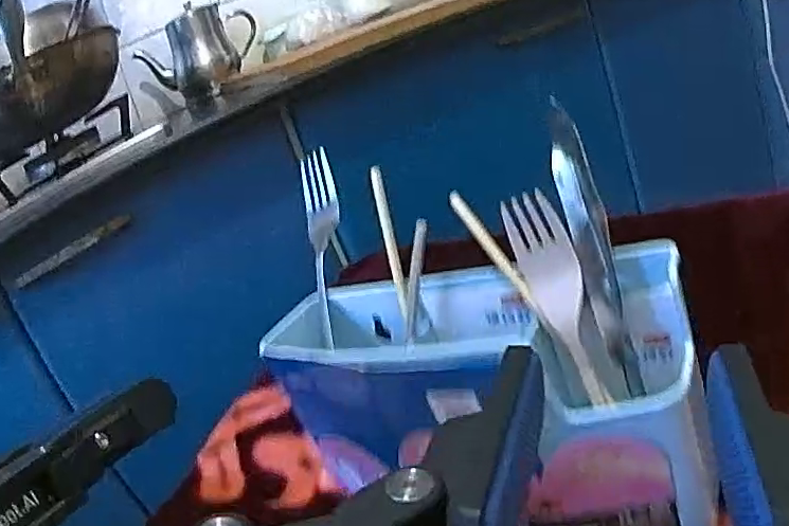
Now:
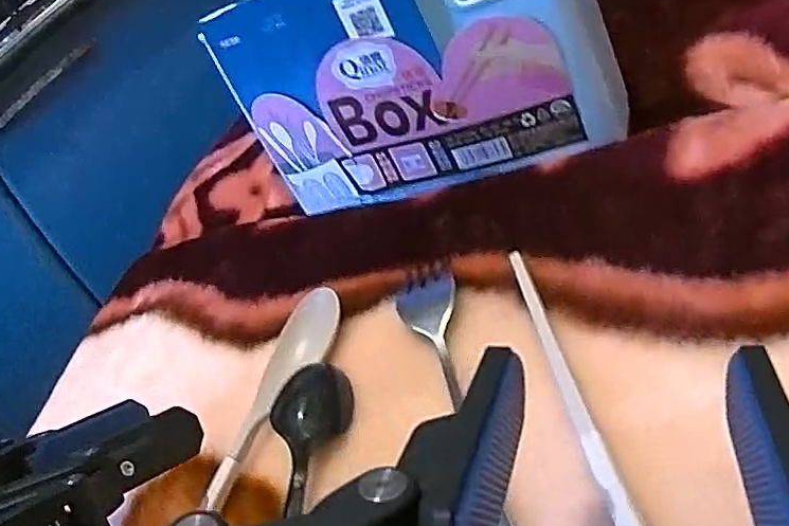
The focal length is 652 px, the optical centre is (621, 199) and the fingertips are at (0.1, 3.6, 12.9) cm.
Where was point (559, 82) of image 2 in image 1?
[663, 489]
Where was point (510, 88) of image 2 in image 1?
[613, 493]
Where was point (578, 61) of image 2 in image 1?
[683, 465]
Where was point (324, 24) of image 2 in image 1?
[413, 408]
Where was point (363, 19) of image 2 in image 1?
[459, 416]
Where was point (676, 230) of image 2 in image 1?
out of view
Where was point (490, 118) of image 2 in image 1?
[586, 512]
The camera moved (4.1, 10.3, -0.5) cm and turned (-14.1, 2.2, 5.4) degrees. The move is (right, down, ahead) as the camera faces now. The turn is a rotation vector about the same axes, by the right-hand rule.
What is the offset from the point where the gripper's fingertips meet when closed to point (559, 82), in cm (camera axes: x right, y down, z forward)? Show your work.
In image 1: (663, 489)
Lens distortion: too large to triangulate
Estimated depth ≈ 27.2 cm
Right of the camera = (x - centre x) · depth / focal length = (559 - 621) · 27.2 / 652 = -2.6 cm
Down from the camera = (y - centre y) · depth / focal length = (82 - 199) · 27.2 / 652 = -4.9 cm
From the fingertips = (right, down, depth) - fingertips = (-2.6, -4.9, 27.2) - (0.1, 3.6, 12.9) = (-2.7, -8.5, 14.3) cm
Would the fingertips close on that exact spot? no
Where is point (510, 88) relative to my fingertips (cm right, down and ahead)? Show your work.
In image 1: (613, 493)
Lens distortion: too large to triangulate
Estimated depth ≈ 27.0 cm
Right of the camera = (x - centre x) · depth / focal length = (510 - 621) · 27.0 / 652 = -4.6 cm
Down from the camera = (y - centre y) · depth / focal length = (88 - 199) · 27.0 / 652 = -4.6 cm
From the fingertips = (right, down, depth) - fingertips = (-4.6, -4.6, 27.0) - (0.1, 3.6, 12.9) = (-4.7, -8.2, 14.1) cm
Would the fingertips close on that exact spot? no
